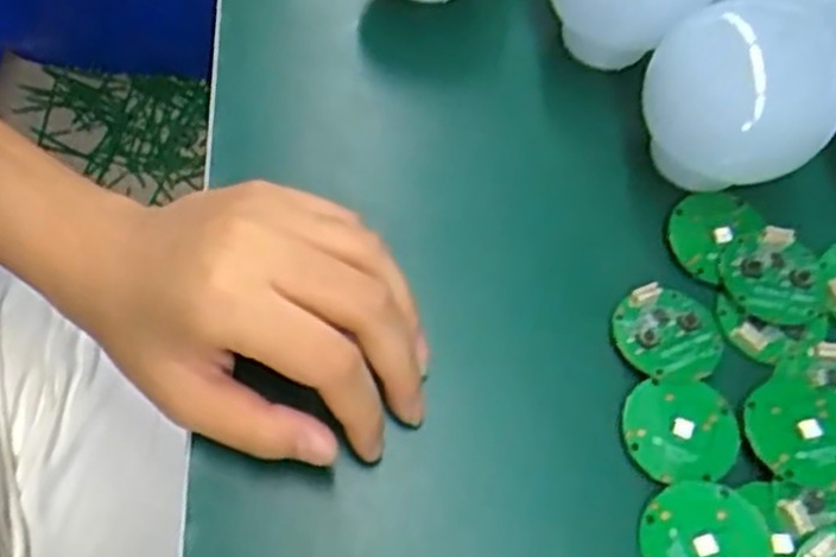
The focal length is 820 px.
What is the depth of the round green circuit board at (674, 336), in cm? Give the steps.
Endpoints: (610, 335), (722, 335)
Physical size: about 3.8 cm
Size in the image = 722 - 610 = 112 px
Distance = focal length * physical size / size in the image = 820 * 3.8 / 112 = 27.8 cm
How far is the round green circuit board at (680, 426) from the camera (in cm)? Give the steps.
Endpoints: (620, 432), (740, 432)
Physical size: about 3.8 cm
Size in the image = 740 - 620 = 120 px
Distance = focal length * physical size / size in the image = 820 * 3.8 / 120 = 26.0 cm
